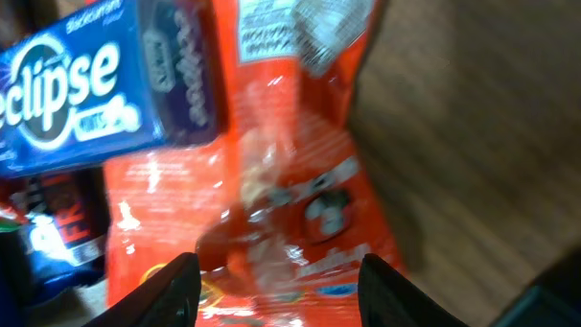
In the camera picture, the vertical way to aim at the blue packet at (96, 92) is up.
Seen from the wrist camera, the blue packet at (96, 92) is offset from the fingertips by 4 cm to the left.
